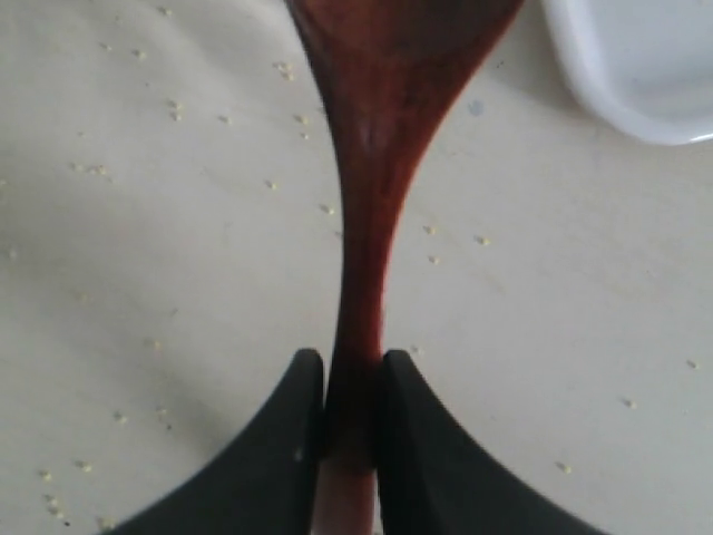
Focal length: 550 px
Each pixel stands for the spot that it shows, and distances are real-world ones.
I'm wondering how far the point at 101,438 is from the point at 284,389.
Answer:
approximately 8.2 centimeters
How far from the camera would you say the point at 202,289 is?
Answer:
approximately 15.5 centimeters
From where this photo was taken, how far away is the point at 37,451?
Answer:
approximately 14.9 centimeters
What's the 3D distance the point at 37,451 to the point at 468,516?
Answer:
approximately 13.3 centimeters
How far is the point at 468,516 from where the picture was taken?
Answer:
approximately 6.3 centimeters
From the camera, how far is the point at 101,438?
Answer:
approximately 15.0 centimeters
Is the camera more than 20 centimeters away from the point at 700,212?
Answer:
nope
